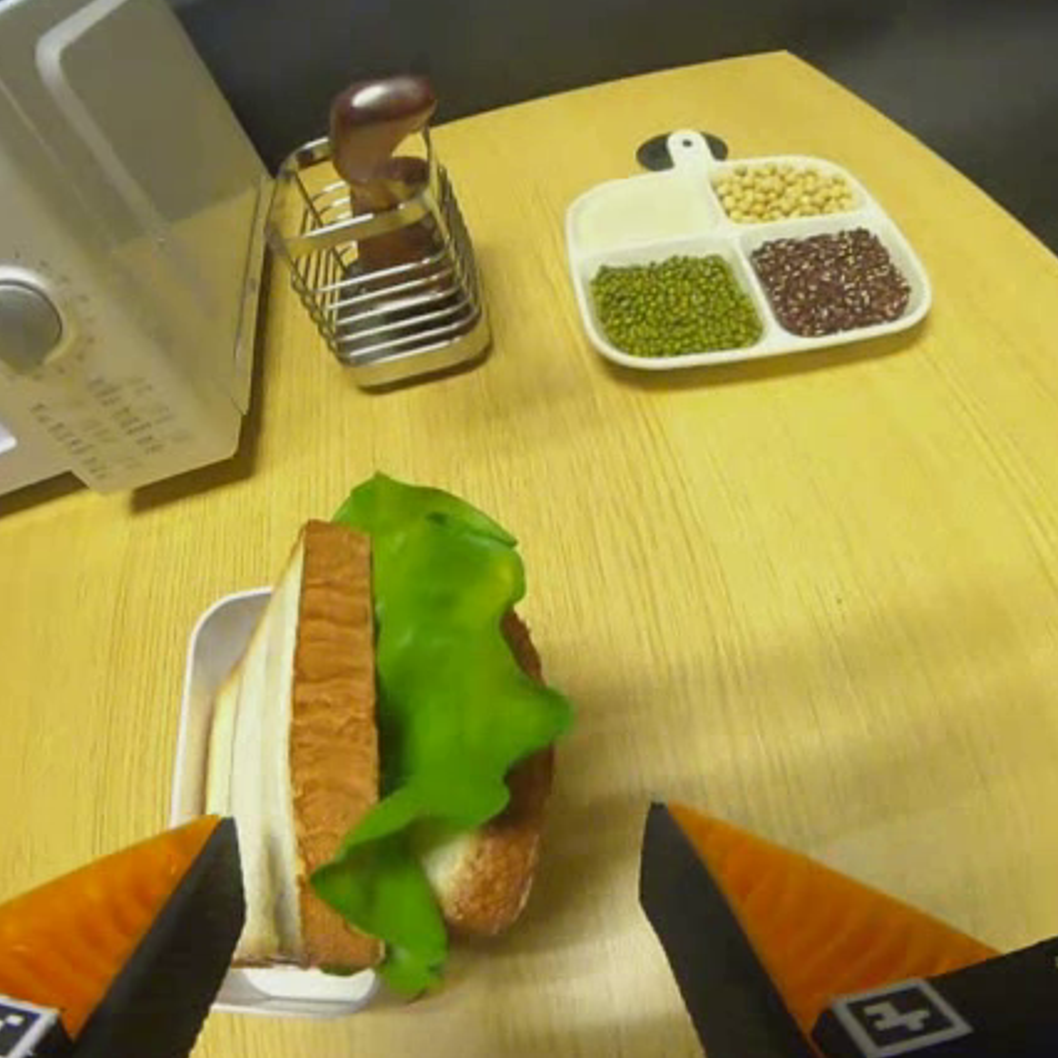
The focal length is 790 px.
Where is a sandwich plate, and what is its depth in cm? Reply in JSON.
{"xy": [214, 634], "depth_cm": 26.7}
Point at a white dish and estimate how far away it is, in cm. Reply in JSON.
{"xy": [644, 219], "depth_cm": 37.0}
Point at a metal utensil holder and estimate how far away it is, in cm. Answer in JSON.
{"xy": [401, 324], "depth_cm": 34.5}
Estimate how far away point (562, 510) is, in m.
0.298
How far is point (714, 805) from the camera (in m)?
0.212
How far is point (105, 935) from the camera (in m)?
0.092
